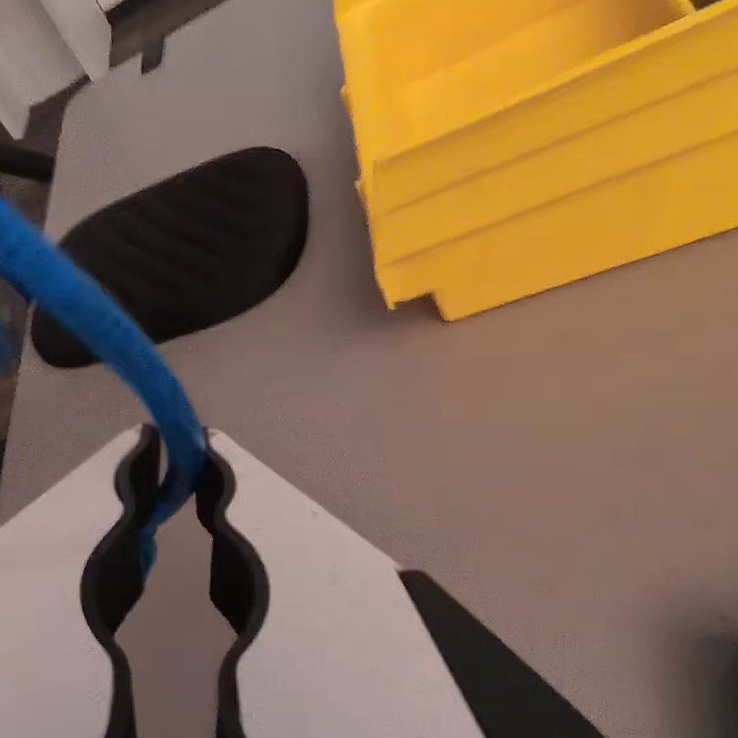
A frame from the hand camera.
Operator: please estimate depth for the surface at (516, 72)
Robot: About 43.5 cm.
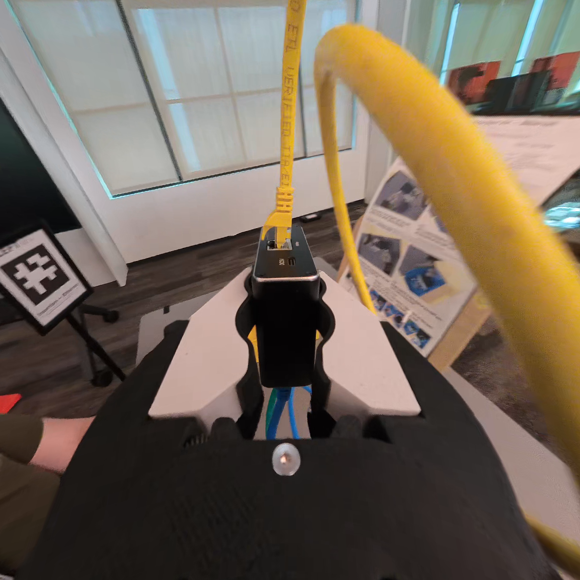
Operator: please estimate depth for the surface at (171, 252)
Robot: About 304.9 cm.
